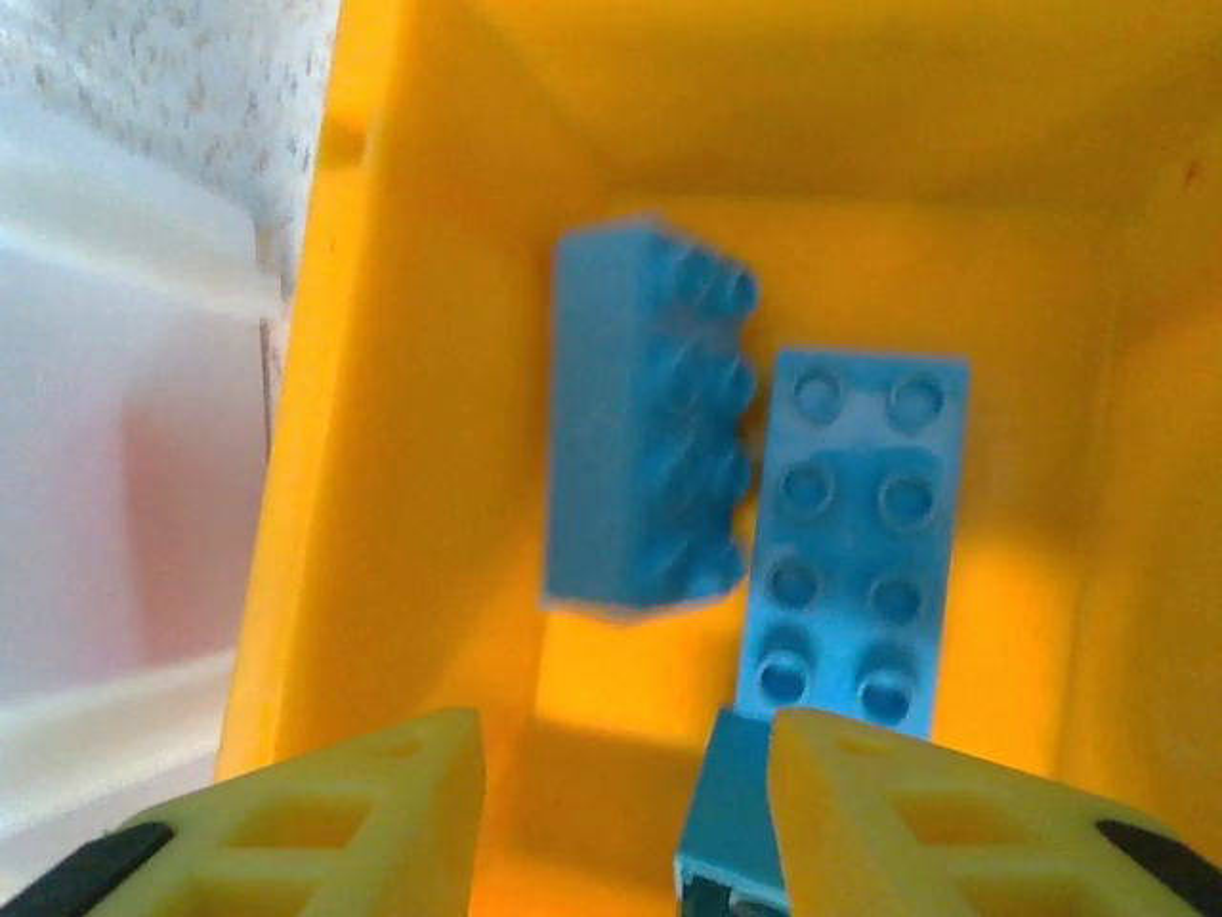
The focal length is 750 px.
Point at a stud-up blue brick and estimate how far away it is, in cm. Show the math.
Pixel: (652, 371)
Edge pixels: (647, 609), (657, 223)
Size in pixels = √((657 - 647)² + (609 - 223)²) = 386 px
Actual size ≈ 5.9 cm
Distance = focal length × actual size / size in pixels = 750 × 5.9 / 386 = 11.5 cm
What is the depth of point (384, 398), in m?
0.098
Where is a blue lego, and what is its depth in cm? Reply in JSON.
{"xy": [728, 864], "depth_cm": 11.6}
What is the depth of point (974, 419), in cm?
13.5
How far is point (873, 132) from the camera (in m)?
0.118
